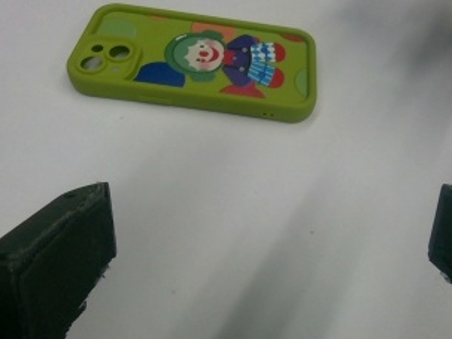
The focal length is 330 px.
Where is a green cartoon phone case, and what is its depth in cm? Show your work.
Position in the image: (154, 56)
Edges: (77, 45), (315, 78)
Apparent span = √((315 - 77)² + (78 - 45)²) = 240 px
Physical span ≈ 15.0 cm
Distance from the camera = focal length × physical span / apparent span = 330 × 15.0 / 240 = 20.6 cm
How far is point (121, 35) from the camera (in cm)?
20.9
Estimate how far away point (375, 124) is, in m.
0.205
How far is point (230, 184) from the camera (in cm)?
17.5
